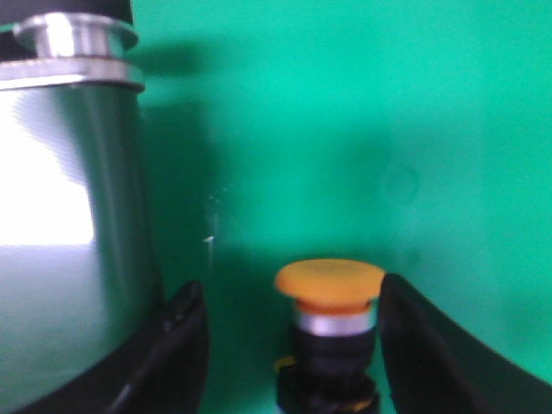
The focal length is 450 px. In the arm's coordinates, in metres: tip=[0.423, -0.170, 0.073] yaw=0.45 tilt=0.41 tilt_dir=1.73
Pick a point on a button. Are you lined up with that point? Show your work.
Button: at (328, 298)
Going straight down, the gripper lands at: (292, 302)
Offset right in the picture ≈ 0.010 m
Offset up in the picture ≈ 0.002 m
Picture right, in the arm's axes = (cos(yaw), sin(yaw)) = (cos(0.45), sin(0.45)) = (0.900, 0.435)
Picture up, in the arm's axes = (-sin(yaw), cos(yaw)) = (-0.435, 0.900)
Move = offset right × picture right + offset up × picture up = 0.010 × (0.900, 0.435) + 0.002 × (-0.435, 0.900) = (0.008, 0.006) m
New position = tip + move = (0.423, -0.170) + (0.008, 0.006) = (0.431, -0.164) m
Distance to move = √(0.008² + 0.006²) = 0.010 m
Lined up (within 0.02 m)? 0.010 < 0.02, so yes
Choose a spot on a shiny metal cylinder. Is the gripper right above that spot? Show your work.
Shiny metal cylinder: at (63, 212)
Going straight down, the gripper lands at: (292, 302)
Offset right in the picture ≈ -0.055 m
Offset up in the picture ≈ 0.028 m
Picture right, in the arm's axes = (cos(yaw), sin(yaw)) = (cos(0.45), sin(0.45)) = (0.900, 0.435)
Picture up, in the arm's axes = (-sin(yaw), cos(yaw)) = (-0.435, 0.900)
Move = offset right × picture right + offset up × picture up = -0.055 × (0.900, 0.435) + 0.028 × (-0.435, 0.900) = (-0.062, 0.001) m
New position = tip + move = (0.423, -0.170) + (-0.062, 0.001) = (0.361, -0.169) m
Distance to move = √((-0.062)² + 0.001²) = 0.062 m
Lined up (within 0.02 m)? 0.062 ≥ 0.02, so no
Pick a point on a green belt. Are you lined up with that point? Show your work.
Green belt: at (364, 122)
Going straight down, the gripper lands at: (292, 302)
Offset right in the picture ≈ 0.031 m
Offset up in the picture ≈ 0.058 m
Picture right, in the arm's axes = (cos(yaw), sin(yaw)) = (cos(0.45), sin(0.45)) = (0.900, 0.435)
Picture up, in the arm's axes = (-sin(yaw), cos(yaw)) = (-0.435, 0.900)
Move = offset right × picture right + offset up × picture up = 0.031 × (0.900, 0.435) + 0.058 × (-0.435, 0.900) = (0.003, 0.066) m
New position = tip + move = (0.423, -0.170) + (0.003, 0.066) = (0.426, -0.104) m
Distance to move = √(0.003² + 0.066²) = 0.066 m
Lined up (within 0.02 m)? 0.066 ≥ 0.02, so no
